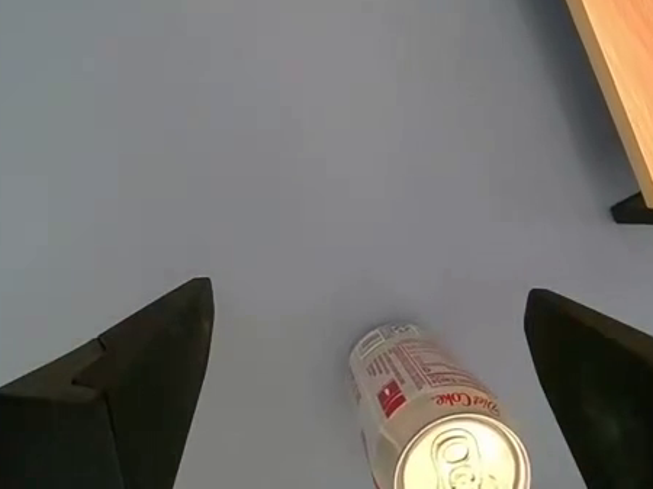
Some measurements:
[INFO] left or right from the gripper to the silver-and-red can: Right.
[INFO] Vertical fingertip aim correction toward the silver-and-red can (wrist cam): Down.
[INFO] the silver-and-red can offset from the jaw tips along pointing direction: 4.2 cm.
